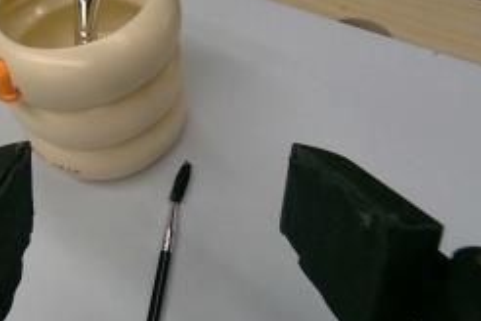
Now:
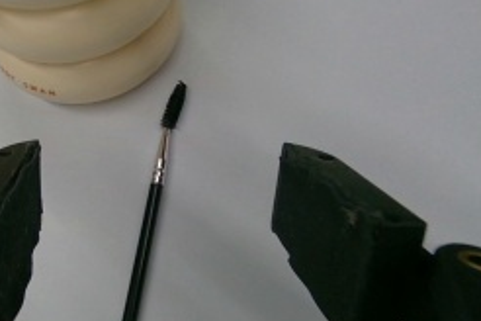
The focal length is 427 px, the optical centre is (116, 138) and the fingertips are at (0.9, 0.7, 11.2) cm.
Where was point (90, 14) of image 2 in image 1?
[111, 111]
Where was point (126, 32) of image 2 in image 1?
[139, 123]
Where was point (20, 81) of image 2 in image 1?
[50, 161]
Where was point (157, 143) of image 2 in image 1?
[166, 215]
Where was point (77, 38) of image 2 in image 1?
[99, 129]
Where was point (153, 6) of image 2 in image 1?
[162, 103]
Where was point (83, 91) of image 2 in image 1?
[102, 169]
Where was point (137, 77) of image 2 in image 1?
[149, 157]
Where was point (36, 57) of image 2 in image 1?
[65, 144]
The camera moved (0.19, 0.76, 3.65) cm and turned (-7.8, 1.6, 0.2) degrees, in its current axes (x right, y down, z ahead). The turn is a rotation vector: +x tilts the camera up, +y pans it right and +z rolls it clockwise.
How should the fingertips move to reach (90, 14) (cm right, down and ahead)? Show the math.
Same point in image 1: (111, 111)
Lens distortion: small
With the camera's turn undone = (111, 111) rotated by (7.8, -1.6, -0.2) degrees = (99, 52)
Disparity in y = 52 - 14 = 38 px
Pixels from centre = 52 - 138 = -86 px
Depth = (focal length * move down - pixels from centre * move ahead) / disparity = (427 * 0.76 - (-86) * 3.65) / 38 = (324.52 - (-313.9)) / 38 = 638.42 / 38 = 16.8 cm
Right of the camera = (x - centre x) * depth / focal length = (90 - 116) * 16.8 / 427 = -1.0 cm
Down from the camera = (y - centre y) * depth / focal length = (14 - 138) * 16.8 / 427 = -4.9 cm
Offset = (right, down, depth) - fingertips = (-1.0, -4.9, 16.8) - (0.9, 0.7, 11.2) = (-1.9, -5.6, 5.6) cm
If I closed now, would that point be between the fingertips? no
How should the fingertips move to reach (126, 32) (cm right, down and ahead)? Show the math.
Same point in image 1: (139, 123)
Lens distortion: small
With the camera's turn undone = (139, 123) rotated by (7.8, -1.6, -0.2) degrees = (127, 64)
Disparity in y = 64 - 32 = 32 px
Pixels from centre = 64 - 138 = -74 px
Depth = (focal length * move down - pixels from centre * move ahead) / disparity = (427 * 0.76 - (-74) * 3.65) / 32 = (324.52 - (-270.1)) / 32 = 594.62 / 32 = 18.6 cm
Right of the camera = (x - centre x) * depth / focal length = (126 - 116) * 18.6 / 427 = 0.4 cm
Down from the camera = (y - centre y) * depth / focal length = (32 - 138) * 18.6 / 427 = -4.6 cm
Offset = (right, down, depth) - fingertips = (0.4, -4.6, 18.6) - (0.9, 0.7, 11.2) = (-0.5, -5.3, 7.4) cm
If I closed now, would that point be between the fingertips? no
